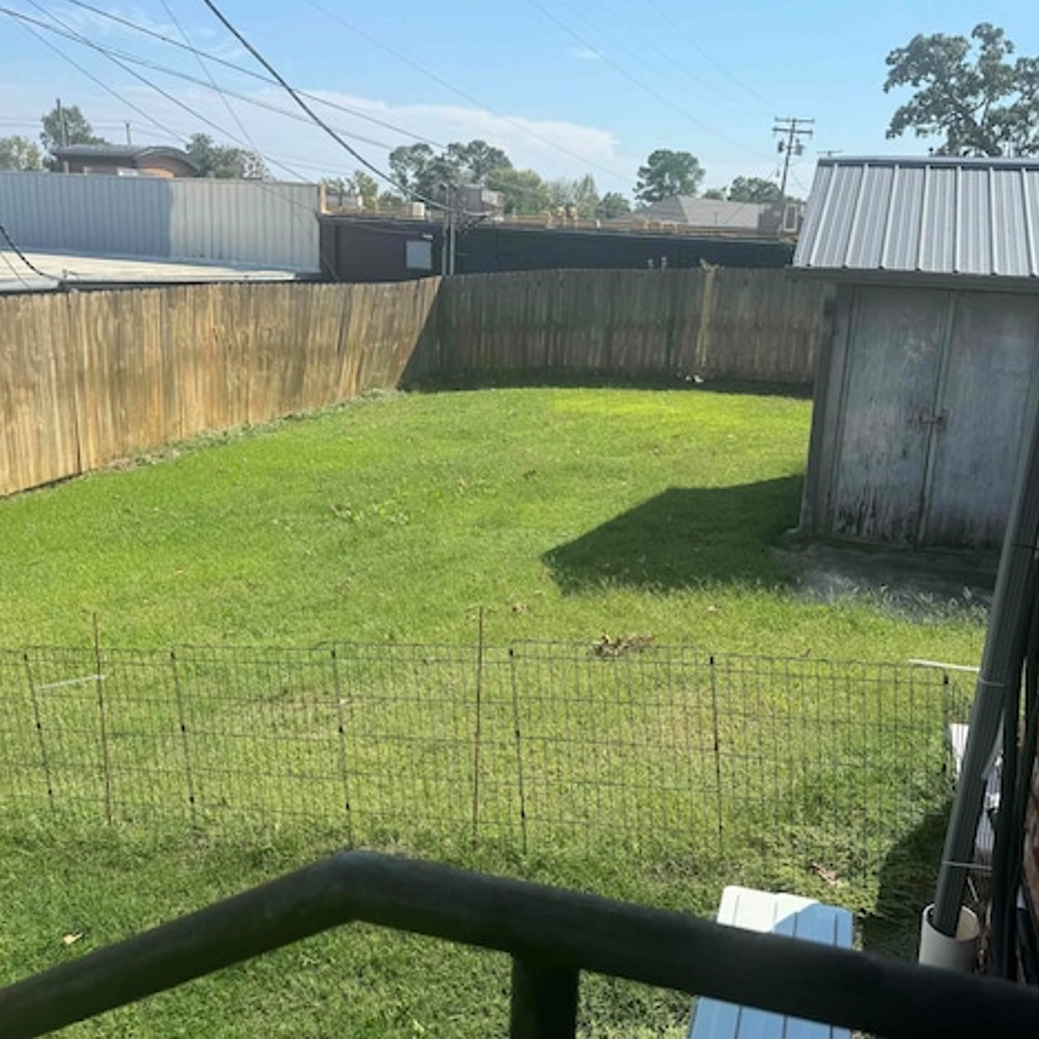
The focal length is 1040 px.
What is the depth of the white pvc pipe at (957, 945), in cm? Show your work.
Edge pixels: (962, 906), (962, 973)
Actual size ≈ 18.1 cm
Apparent size = 973 − 906 = 67 px
Depth = focal length × actual size / apparent size = 1040 × 18.1 / 67 = 281.0 cm
